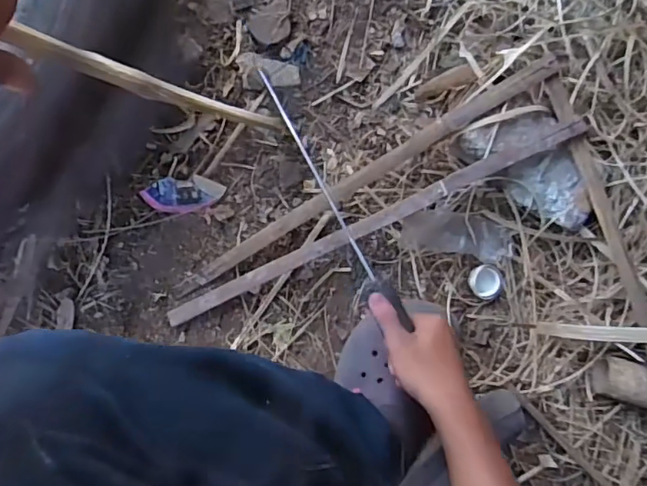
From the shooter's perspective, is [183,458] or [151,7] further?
[151,7]

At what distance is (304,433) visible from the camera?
18.26 inches

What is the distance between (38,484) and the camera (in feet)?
0.884

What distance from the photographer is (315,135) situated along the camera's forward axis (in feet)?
2.168

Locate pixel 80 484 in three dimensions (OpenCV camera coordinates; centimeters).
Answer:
(-12.5, 12.4, 28.2)

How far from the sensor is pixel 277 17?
2.118ft

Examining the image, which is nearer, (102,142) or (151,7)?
(151,7)

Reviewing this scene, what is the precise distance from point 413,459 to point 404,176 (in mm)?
315

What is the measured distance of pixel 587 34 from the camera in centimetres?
60.2

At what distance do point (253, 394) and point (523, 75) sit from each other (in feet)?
1.392

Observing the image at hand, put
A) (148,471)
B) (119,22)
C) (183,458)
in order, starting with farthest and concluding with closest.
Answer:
(119,22) > (183,458) > (148,471)

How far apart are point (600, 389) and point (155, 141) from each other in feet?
1.958

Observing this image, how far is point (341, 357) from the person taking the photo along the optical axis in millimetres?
656

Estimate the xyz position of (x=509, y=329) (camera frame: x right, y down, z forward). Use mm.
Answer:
(226, 105, 664)

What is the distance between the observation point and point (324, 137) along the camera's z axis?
661mm

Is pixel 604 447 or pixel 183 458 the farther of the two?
pixel 604 447

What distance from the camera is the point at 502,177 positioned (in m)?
0.608

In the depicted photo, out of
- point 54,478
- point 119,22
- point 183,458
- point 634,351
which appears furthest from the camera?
point 634,351

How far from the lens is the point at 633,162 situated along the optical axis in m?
0.607

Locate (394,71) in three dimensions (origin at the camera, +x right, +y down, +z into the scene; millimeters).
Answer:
(85, -205, 657)

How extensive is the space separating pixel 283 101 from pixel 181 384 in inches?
15.60

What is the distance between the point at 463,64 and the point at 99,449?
1.814 ft

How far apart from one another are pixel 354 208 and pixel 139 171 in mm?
263
